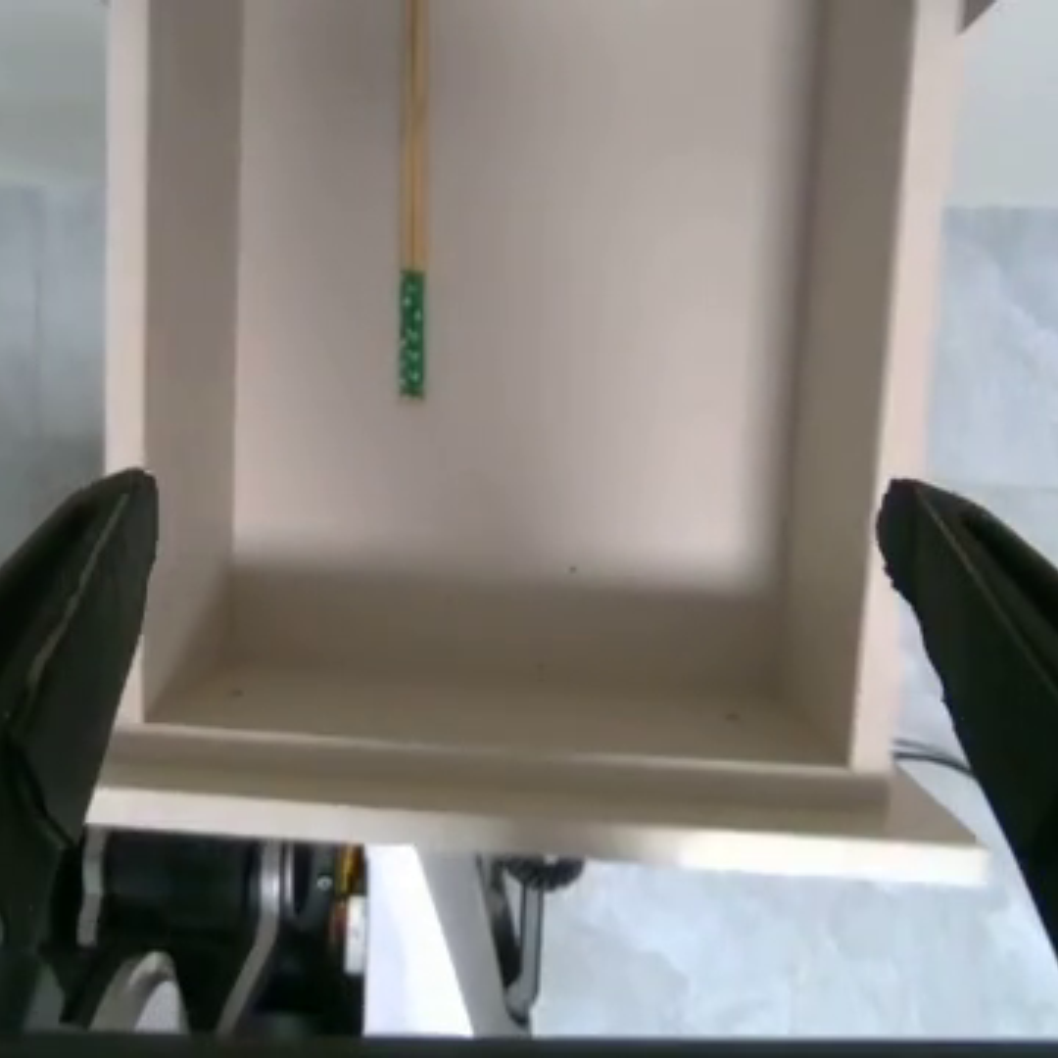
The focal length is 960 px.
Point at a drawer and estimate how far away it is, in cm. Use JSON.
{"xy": [527, 636], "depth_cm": 55.6}
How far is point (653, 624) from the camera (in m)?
0.550
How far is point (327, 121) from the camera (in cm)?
53.1
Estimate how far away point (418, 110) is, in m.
0.529
